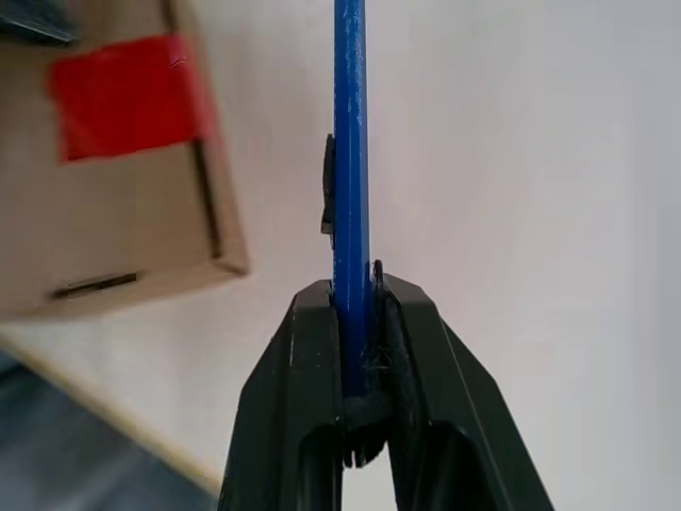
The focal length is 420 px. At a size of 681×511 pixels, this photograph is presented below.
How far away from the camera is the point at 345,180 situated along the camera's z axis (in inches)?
3.31

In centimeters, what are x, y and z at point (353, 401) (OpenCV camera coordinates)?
(0.3, 2.4, 6.9)

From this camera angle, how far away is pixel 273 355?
0.069 meters

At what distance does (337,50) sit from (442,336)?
65 mm

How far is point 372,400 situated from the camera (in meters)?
0.069

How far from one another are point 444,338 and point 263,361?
30 mm

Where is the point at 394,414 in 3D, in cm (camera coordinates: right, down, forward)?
(1.0, 2.6, 6.8)

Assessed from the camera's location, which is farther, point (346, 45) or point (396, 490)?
point (346, 45)

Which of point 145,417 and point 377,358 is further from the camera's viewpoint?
point 145,417

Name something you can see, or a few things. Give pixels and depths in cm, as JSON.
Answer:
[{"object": "cutter", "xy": [351, 137], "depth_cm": 8.6}]

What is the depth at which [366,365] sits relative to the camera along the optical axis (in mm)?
74

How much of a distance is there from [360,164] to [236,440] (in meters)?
0.055

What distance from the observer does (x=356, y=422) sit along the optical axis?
0.220ft

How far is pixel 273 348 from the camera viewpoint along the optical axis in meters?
0.071

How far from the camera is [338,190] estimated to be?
8.4 cm

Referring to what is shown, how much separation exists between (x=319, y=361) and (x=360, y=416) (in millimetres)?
12

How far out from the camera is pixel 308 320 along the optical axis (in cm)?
7.3

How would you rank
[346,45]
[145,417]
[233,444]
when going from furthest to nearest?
[145,417] > [346,45] > [233,444]
